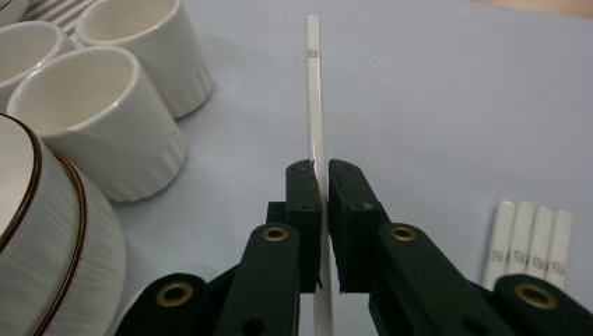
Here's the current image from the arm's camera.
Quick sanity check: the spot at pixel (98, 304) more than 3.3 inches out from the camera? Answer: yes
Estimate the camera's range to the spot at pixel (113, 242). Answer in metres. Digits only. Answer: 0.128
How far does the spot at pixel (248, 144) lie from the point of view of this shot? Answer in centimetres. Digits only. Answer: 20.4
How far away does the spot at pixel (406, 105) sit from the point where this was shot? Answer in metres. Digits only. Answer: 0.208
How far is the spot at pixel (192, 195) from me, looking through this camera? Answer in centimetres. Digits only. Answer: 18.7
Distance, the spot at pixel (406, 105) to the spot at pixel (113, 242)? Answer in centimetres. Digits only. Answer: 18.8
